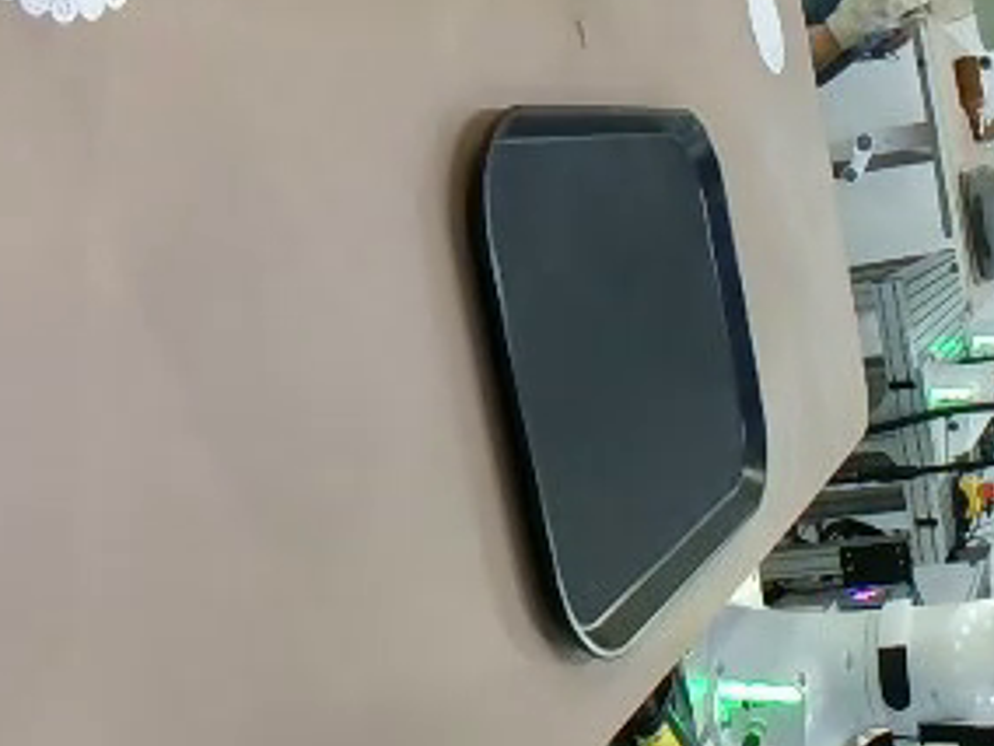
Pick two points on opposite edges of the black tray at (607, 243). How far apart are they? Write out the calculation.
Physical size: about 28.1 cm
Opposite edges: (580, 109), (669, 598)
Size in the image = sqrt((669 - 580)^2 + (598 - 109)^2) = 497 px
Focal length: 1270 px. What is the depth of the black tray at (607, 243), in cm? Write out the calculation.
Distance = focal length * physical size / size in the image = 1270 * 28.1 / 497 = 71.8 cm
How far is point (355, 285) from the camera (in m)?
0.464
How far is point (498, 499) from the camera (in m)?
0.558
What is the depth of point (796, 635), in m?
1.079
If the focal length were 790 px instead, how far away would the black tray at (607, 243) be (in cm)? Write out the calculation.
Distance = focal length * physical size / size in the image = 790 * 28.1 / 497 = 44.7 cm
